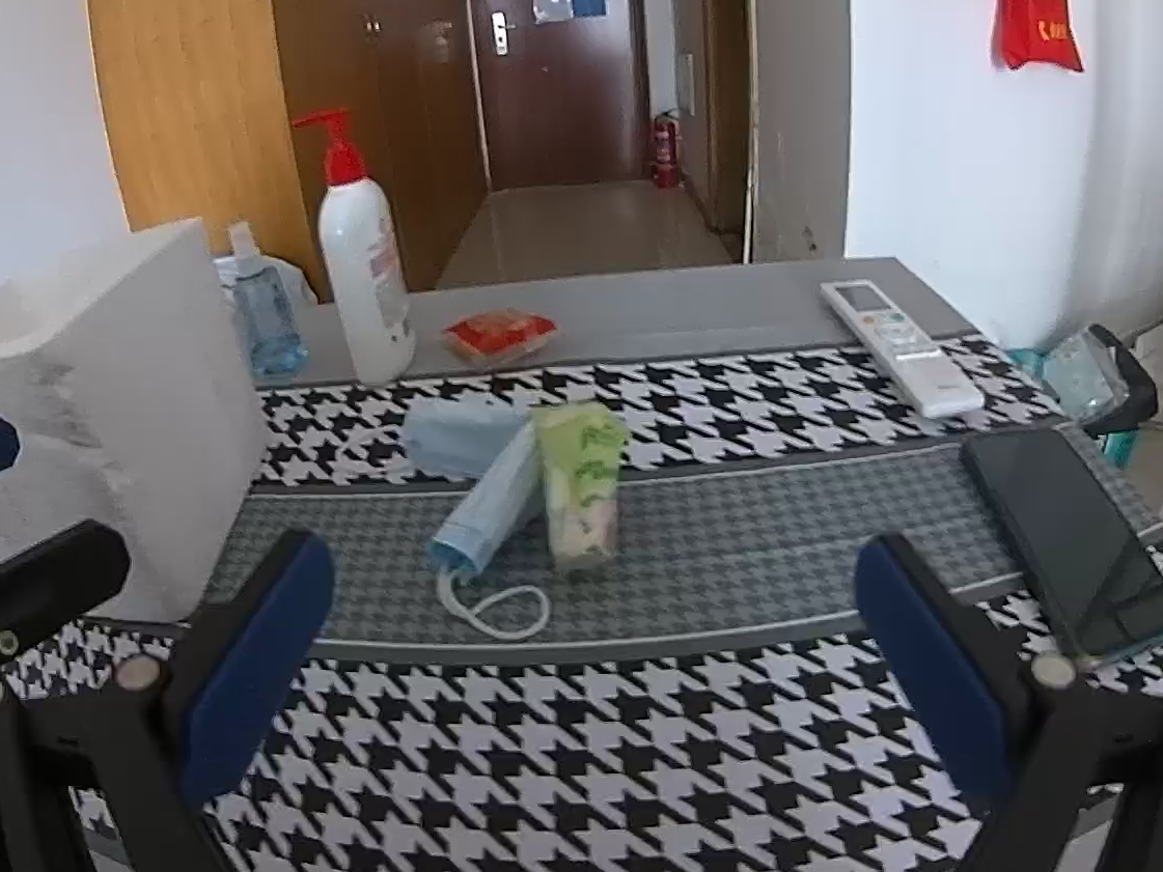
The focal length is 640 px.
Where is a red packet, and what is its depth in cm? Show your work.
Location: (500, 334)
Edges: (451, 349), (552, 321)
Apparent size = √((552 − 451)² + (349 − 321)²) = 105 px
True size ≈ 7.9 cm
Depth = focal length × true size / apparent size = 640 × 7.9 / 105 = 48.2 cm
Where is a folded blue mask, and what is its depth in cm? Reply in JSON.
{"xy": [460, 432], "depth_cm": 33.9}
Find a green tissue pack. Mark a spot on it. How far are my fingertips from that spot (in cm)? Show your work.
Where the fingertips would meet: pixel (598, 530), depth ≈ 12.9 cm
Green tissue pack: pixel (582, 480), depth ≈ 27.9 cm
Ahead = object depth − fingertip depth = 27.9 − 12.9 = 15.0 cm
Right of the fingertips ≈ -0.6 cm
Down from the fingertips ≈ 1.9 cm
Total distance = √(ahead² + right² + down²) = √(15.0² + (-0.6)² + 1.9²) = 15.1 cm
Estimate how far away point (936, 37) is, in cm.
110.7
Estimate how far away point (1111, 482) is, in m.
0.269
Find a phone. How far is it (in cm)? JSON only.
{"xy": [1067, 542], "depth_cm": 23.9}
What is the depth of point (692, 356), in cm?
45.0
